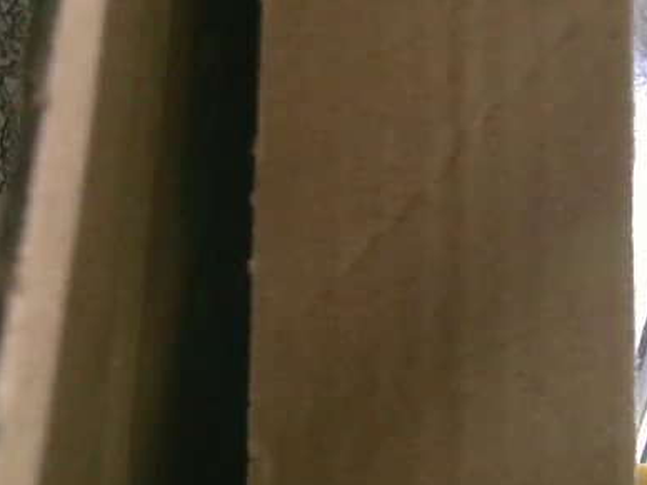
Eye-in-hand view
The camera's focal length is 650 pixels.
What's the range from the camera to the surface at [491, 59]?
2.4 inches
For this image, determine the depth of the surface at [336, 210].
2.5 inches
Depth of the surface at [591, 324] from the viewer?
2.3 inches
